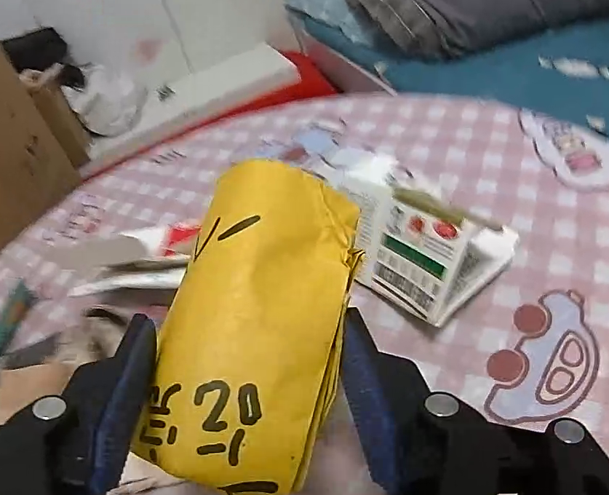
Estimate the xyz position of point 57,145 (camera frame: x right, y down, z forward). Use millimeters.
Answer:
(-623, -254, 996)

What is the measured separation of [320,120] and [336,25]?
39.68 inches

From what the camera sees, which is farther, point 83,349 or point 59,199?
point 59,199

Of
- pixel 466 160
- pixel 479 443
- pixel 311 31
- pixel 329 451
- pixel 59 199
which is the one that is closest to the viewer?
pixel 479 443

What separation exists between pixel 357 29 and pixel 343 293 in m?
1.16

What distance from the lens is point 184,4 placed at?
1.25m

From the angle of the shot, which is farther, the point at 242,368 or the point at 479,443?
the point at 242,368

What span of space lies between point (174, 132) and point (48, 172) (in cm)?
40.4

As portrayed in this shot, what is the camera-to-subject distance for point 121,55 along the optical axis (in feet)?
4.18

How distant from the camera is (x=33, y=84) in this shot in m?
0.95

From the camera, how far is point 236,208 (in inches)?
4.61

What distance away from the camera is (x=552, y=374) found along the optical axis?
16.1cm

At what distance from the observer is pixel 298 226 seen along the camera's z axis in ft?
0.38

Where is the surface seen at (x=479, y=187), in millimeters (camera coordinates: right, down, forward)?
(102, -32, 244)

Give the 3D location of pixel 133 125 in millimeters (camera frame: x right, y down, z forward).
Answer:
(-494, -353, 1207)

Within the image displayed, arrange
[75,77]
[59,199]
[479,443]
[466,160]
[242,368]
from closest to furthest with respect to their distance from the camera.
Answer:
[479,443]
[242,368]
[466,160]
[59,199]
[75,77]

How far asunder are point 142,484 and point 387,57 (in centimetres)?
103.4

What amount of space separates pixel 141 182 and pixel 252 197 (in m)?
0.26

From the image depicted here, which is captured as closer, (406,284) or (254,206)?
(254,206)

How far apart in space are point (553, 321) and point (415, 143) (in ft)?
0.51

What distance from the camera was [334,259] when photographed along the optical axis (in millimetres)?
117

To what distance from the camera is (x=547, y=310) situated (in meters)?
0.18

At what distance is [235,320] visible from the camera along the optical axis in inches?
4.06
